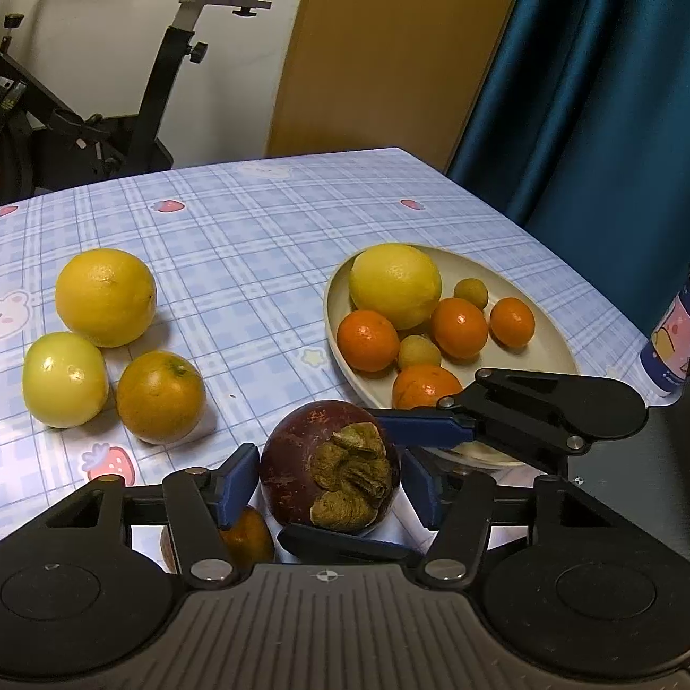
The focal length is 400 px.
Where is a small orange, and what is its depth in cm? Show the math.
Location: (369, 343)
Endpoints: (349, 313), (385, 367)
Span in the image = √((385 - 349)² + (367 - 313)²) = 65 px
True span ≈ 3.6 cm
Depth = focal length × true span / span in the image = 400 × 3.6 / 65 = 22.2 cm
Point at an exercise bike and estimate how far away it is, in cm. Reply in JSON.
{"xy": [9, 171], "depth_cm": 71.4}
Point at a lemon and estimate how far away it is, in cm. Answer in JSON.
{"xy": [103, 288], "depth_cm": 17.4}
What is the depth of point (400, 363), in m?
0.23
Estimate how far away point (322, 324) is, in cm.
26.3
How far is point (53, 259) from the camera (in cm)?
24.5
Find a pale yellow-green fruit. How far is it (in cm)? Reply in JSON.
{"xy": [65, 381], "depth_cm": 14.7}
